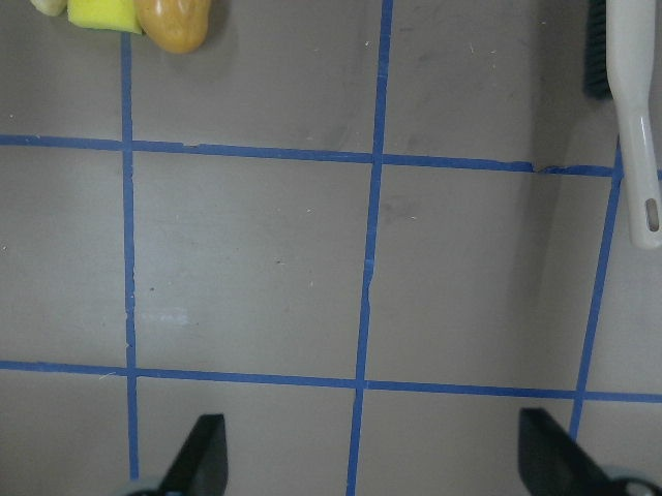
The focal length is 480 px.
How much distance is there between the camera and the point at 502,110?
0.458 metres

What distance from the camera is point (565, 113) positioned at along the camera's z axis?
1.502 ft

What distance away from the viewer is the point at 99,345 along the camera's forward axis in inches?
19.99

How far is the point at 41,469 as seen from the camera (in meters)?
0.539

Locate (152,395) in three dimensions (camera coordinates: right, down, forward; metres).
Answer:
(-0.195, 0.158, 0.520)

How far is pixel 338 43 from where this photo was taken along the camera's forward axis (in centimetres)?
44.6

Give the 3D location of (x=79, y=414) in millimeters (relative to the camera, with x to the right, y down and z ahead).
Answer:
(-278, 182, 525)

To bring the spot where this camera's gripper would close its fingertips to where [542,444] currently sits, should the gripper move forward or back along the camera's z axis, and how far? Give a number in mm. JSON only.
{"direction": "back", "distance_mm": 32}

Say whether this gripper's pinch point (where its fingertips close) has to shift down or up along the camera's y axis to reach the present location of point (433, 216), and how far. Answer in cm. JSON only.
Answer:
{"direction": "up", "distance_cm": 9.1}

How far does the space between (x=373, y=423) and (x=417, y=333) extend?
0.113 meters

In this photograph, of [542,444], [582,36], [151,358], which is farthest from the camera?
[151,358]

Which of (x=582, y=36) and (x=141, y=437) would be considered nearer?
(x=582, y=36)

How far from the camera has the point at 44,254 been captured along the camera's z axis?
0.488m

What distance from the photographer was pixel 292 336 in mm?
505

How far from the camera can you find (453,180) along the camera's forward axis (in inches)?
18.57

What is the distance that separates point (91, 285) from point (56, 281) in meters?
0.036

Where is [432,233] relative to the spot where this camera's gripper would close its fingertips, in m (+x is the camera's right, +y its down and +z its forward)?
(0.089, -0.075, 0.322)

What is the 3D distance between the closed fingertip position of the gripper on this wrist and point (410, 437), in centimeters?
40.5

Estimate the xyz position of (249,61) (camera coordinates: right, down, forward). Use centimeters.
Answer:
(-7.7, -17.7, 45.0)

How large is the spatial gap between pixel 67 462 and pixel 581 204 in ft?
2.028

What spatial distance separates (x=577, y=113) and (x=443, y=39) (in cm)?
14.7

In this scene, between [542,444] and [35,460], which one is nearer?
[542,444]

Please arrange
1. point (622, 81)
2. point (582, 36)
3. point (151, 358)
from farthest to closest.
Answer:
1. point (151, 358)
2. point (582, 36)
3. point (622, 81)

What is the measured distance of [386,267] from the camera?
0.490 meters

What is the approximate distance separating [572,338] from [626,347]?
5.9 cm

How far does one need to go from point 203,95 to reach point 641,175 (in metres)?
0.391

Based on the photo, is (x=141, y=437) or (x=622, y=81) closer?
(x=622, y=81)
